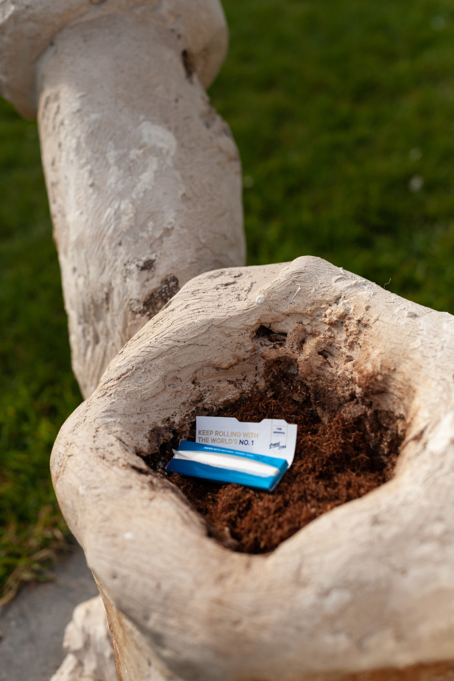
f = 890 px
Verify: pixel [123, 280] has smaller depth from the camera than the blue and white packet at pixel [237, 451]. No
For the log: distance between pixel [123, 280] and the blue and white packet at pixel [237, 451]? Round it. 8 in
Report the point-to-point distance between pixel [152, 447] and pixel [233, 526]. Round it. 3 in
Is pixel [159, 402] nearer than 9 in to the camera or not? No
Range to pixel [233, 526]? Round it. 20 in
